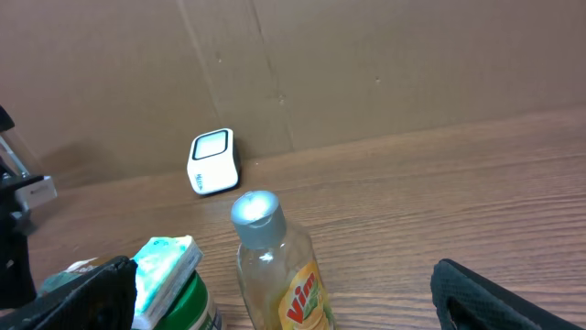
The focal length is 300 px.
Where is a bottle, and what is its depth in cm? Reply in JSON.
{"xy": [279, 279], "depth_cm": 18.6}
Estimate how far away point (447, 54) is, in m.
0.511
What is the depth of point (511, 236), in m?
0.309
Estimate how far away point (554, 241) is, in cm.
28.9
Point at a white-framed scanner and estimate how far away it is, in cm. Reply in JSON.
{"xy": [214, 159], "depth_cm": 55.1}
